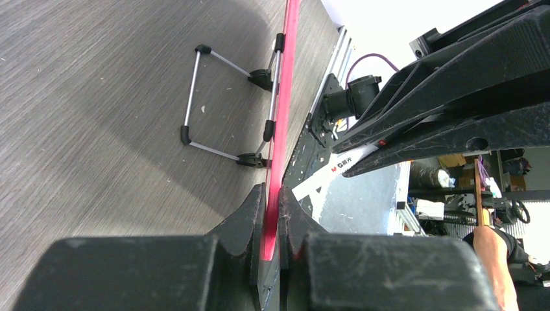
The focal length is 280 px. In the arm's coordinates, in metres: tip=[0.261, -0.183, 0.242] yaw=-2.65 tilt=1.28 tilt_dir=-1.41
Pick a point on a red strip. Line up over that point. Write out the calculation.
Red strip: pixel (275, 168)
Spot straight below the gripper: (119, 211)
Gap right in the picture ≈ -0.005 m (measured parallel to the ground, though from here the point appears right of the landing spot)
Gap up in the picture ≈ 0.010 m
Picture right, in the arm's axes = (cos(yaw), sin(yaw)) = (cos(-2.65), sin(-2.65)) = (-0.882, -0.472)
Picture up, in the arm's axes = (-sin(yaw), cos(yaw)) = (0.472, -0.882)
Move = gap right * picture right + gap up * picture up = -0.005 * (-0.882, -0.472) + 0.010 * (0.472, -0.882) = (0.009, -0.006) m
New position = tip + move = (0.261, -0.183) + (0.009, -0.006) = (0.270, -0.189) m
Distance to move = sqrt(0.009^2 + (-0.006)^2) = 0.011 m
Lined up already (within 0.02 m)? 0.011 < 0.02, so yes
